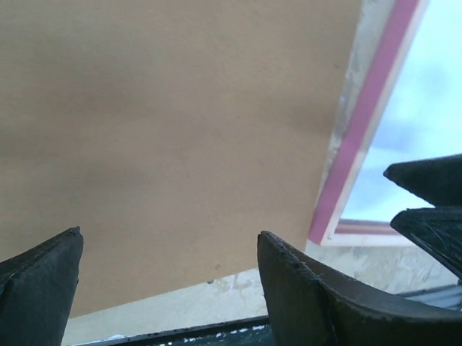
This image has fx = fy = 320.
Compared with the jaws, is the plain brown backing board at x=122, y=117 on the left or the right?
Going by the photo, left.
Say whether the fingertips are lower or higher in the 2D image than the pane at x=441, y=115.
The fingertips are lower in the 2D image.
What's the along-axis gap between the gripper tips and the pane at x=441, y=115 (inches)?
Approximately 9.2 inches.
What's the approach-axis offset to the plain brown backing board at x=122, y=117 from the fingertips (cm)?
8.6 centimeters or so.
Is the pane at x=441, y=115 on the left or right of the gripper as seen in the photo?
My answer: right.
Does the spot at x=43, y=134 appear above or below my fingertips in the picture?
The spot at x=43, y=134 appears above the fingertips in the picture.
